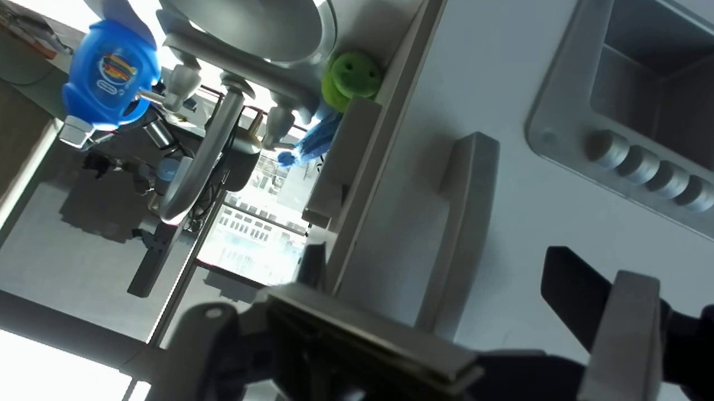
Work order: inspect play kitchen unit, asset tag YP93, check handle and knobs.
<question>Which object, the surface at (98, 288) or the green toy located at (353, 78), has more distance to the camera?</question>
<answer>the surface at (98, 288)</answer>
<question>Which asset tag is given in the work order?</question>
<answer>The asset tag is YP93.</answer>
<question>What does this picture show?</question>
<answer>A tilted view from a gripper shows a white toy-kitchen-like unit with a grey handle and a row of knobs, beside a faucet, a bottle and a bright window.</answer>
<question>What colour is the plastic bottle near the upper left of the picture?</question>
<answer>The bottle is blue.</answer>
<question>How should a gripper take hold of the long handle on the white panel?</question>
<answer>Grip across its narrow width, then pull gently.</answer>
